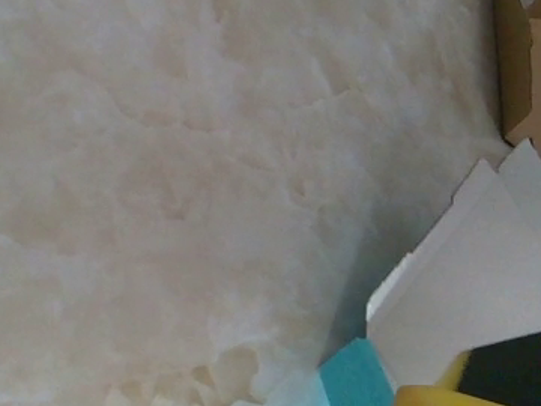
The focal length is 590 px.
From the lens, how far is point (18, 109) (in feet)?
0.694

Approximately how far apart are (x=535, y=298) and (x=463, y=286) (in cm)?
4.7

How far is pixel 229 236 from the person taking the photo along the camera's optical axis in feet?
0.920

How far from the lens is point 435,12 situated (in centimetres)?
48.6

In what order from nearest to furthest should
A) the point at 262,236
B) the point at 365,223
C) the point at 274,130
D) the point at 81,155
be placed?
the point at 81,155 → the point at 262,236 → the point at 274,130 → the point at 365,223

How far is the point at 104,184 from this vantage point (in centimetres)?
23.4

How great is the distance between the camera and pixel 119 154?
242 mm

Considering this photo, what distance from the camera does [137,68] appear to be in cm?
25.7

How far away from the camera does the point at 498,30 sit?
56.2cm

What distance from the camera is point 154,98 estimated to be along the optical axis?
0.858 feet

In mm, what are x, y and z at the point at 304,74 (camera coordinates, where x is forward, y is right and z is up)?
(346, 19, 74)

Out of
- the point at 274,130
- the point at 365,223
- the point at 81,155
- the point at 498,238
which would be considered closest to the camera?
the point at 81,155

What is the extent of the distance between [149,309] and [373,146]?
20.0 centimetres

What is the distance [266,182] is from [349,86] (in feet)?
0.353

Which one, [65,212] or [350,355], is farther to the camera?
[350,355]

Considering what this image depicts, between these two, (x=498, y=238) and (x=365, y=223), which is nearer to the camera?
(x=498, y=238)

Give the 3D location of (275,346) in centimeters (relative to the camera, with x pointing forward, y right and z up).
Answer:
(29.0, 0.2, -6.9)

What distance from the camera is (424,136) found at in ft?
1.434

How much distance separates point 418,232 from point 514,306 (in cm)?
8.4

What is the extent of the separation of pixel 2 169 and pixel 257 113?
0.144 meters

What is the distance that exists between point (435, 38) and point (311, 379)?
0.296 metres

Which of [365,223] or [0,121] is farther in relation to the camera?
[365,223]

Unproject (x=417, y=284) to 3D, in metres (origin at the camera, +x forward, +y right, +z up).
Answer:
(0.324, 0.075, -0.043)
